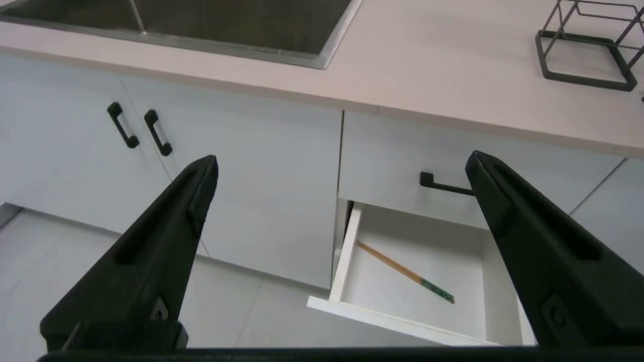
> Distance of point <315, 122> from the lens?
518 millimetres.
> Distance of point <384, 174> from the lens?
566 millimetres.
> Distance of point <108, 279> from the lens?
75 millimetres.
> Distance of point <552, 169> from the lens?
476 millimetres.
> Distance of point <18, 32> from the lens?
610 millimetres.
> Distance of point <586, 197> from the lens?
498 millimetres.
